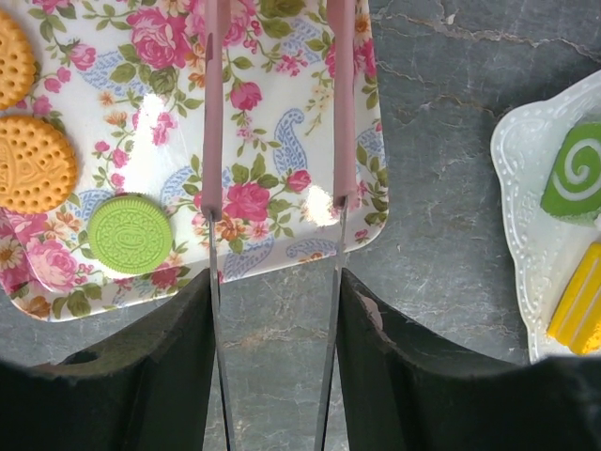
Q1. Two claims: the green roll cake is to the left of the green cookie, or the green roll cake is to the right of the green cookie, from the camera's view. Which direction appears in the false claim: right or left? Format: JSON
A1. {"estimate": "left"}

Q2. If the green roll cake were knocked straight sideways toward the closer of the photo's left and right edges, which edge would it head for, left or right? Format: JSON
A2. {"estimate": "right"}

Q3. If the robot's rightward approach in the camera view was meant to end in line with the green cookie, which error did it make, stopped short or overshot? Format: JSON
A3. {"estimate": "overshot"}

